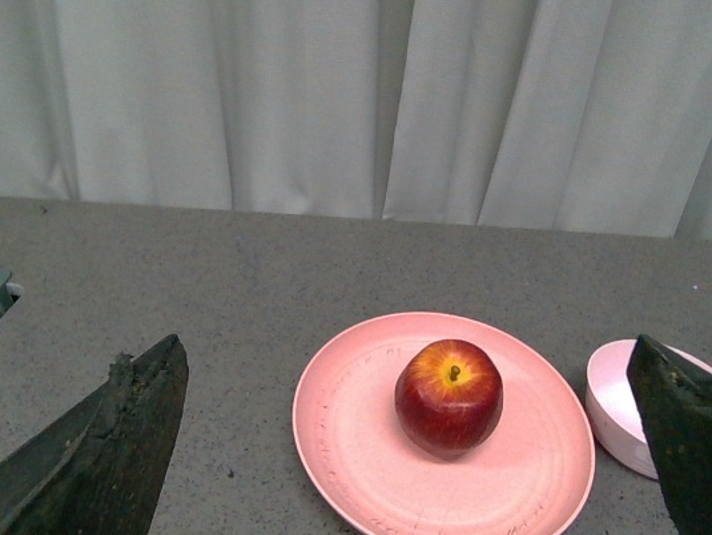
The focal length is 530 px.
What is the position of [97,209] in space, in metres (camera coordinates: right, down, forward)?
(-0.341, -0.077, 0.696)

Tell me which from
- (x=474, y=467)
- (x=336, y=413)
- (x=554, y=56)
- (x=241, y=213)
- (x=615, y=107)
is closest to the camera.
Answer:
(x=474, y=467)

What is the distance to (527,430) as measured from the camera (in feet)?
1.404

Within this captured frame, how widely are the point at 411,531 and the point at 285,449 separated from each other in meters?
0.112

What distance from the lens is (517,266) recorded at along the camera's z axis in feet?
2.092

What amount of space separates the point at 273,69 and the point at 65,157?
317mm

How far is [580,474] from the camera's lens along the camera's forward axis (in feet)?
1.262

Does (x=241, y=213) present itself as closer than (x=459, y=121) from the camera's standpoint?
No

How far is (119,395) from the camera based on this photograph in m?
0.079

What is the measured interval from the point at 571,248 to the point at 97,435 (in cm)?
68.8

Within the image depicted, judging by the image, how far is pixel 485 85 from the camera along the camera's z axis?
1.991ft

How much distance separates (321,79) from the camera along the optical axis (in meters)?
0.600

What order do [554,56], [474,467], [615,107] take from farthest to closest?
1. [615,107]
2. [554,56]
3. [474,467]

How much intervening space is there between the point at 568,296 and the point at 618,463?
219 millimetres

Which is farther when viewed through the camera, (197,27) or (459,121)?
(459,121)

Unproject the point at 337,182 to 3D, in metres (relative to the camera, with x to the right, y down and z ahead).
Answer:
(-0.024, -0.108, 0.680)

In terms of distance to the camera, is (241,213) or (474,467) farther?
(241,213)

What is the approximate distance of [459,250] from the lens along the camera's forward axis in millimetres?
660

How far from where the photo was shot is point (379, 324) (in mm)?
494

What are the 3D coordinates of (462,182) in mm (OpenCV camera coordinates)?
(137, -109, 681)

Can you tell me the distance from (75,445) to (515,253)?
640mm

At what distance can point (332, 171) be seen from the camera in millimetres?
669
